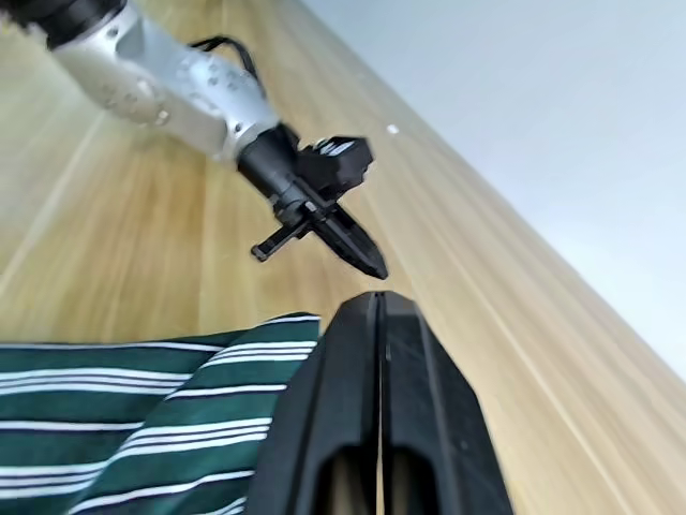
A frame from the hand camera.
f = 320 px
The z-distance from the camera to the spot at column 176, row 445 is 164 millimetres.
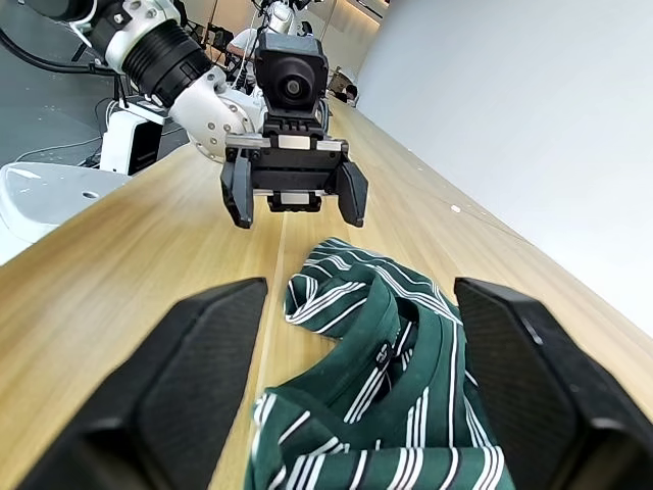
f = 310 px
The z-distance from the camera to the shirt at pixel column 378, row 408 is 177 millimetres.
